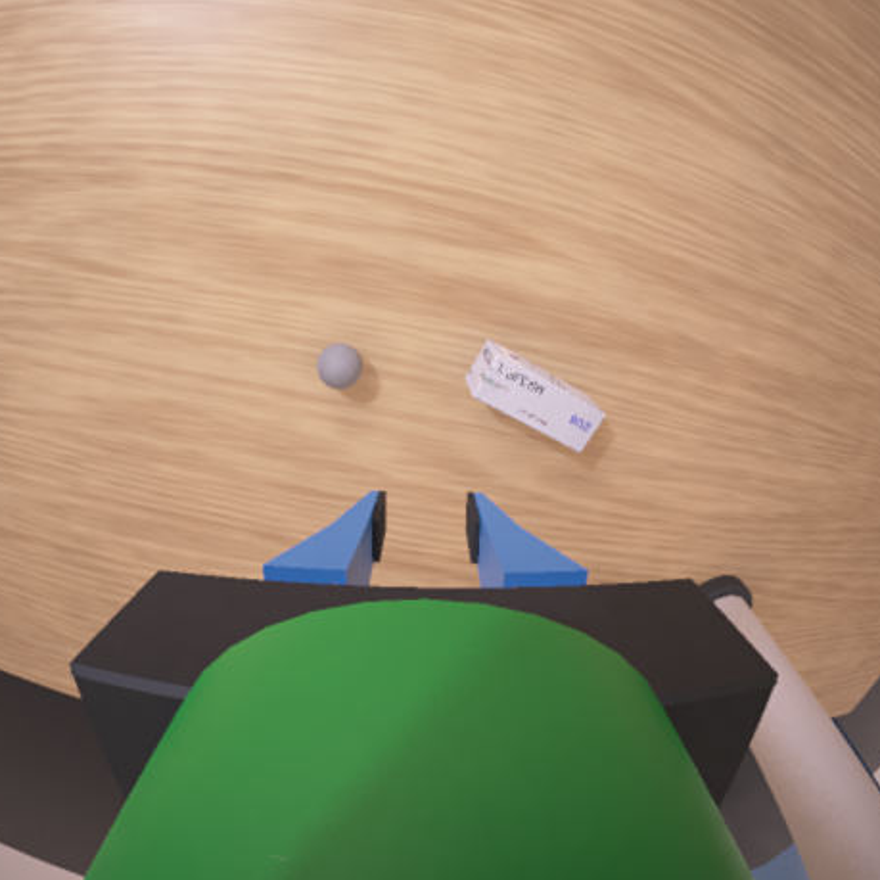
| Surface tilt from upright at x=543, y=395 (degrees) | 89 |
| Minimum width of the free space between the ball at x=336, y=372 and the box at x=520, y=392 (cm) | 6.9 |
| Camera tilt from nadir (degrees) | 25 |
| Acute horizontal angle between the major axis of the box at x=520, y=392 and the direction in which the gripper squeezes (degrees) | 28 |
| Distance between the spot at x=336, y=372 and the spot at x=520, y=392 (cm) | 11.4 |
